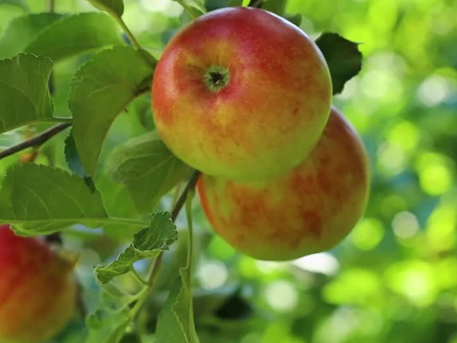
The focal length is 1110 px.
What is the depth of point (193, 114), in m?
0.44
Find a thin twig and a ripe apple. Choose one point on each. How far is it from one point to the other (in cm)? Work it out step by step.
Thin twig: pixel (173, 217), depth ≈ 48.7 cm
Ripe apple: pixel (240, 93), depth ≈ 43.7 cm
Difference across the image ≈ 6.0 cm
Depth difference = 48.7 − 43.7 = 5.0 cm
Total distance = √(difference across the image² + depth difference²) = √(6.0² + 5.0²) = 7.8 cm
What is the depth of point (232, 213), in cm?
50.3
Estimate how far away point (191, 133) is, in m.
0.44
